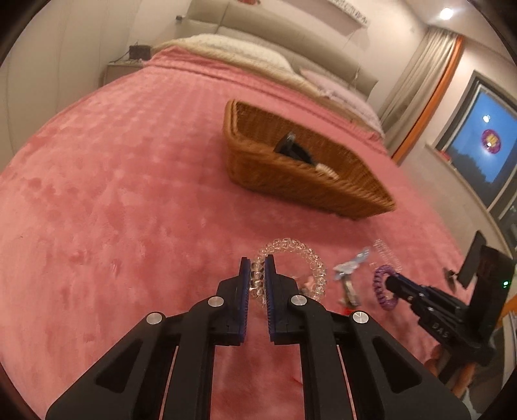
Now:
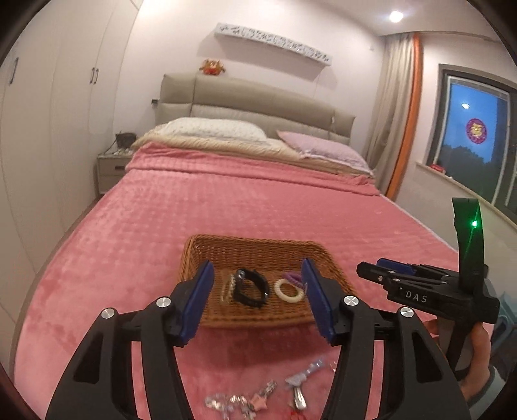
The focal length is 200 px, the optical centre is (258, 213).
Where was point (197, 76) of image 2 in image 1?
[231, 1]
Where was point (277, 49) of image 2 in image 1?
out of view
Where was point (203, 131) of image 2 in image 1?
[230, 47]
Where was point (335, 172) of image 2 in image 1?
[350, 120]
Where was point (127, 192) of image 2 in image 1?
[147, 78]
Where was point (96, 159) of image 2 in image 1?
[105, 66]
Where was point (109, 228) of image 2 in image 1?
[126, 96]
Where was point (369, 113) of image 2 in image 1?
[392, 83]
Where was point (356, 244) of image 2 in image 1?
hidden
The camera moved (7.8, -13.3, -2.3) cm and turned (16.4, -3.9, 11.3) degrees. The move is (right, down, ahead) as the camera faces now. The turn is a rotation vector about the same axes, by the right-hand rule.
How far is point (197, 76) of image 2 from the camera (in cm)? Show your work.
In image 1: (231, 1)
Lens distortion: too large to triangulate
Estimated depth ≈ 130.9 cm
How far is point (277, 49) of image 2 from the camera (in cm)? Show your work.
In image 1: out of view, so can't triangulate
Estimated depth ≈ 143.5 cm
